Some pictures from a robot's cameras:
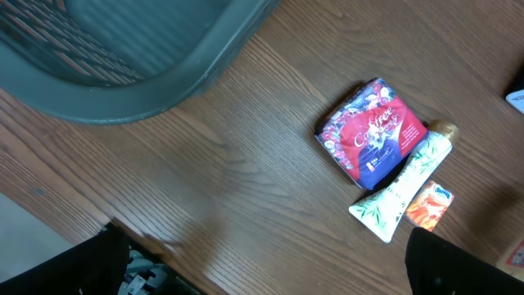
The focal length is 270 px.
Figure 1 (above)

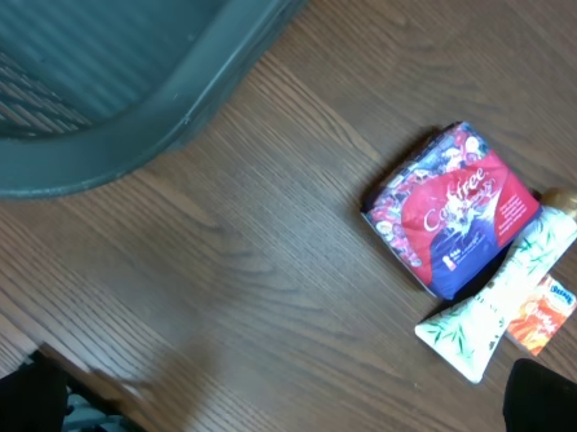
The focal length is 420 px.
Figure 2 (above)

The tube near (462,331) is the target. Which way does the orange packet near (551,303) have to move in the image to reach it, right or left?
Left
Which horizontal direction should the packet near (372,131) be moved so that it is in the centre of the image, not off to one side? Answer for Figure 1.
Left
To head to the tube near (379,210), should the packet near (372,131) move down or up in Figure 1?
Down
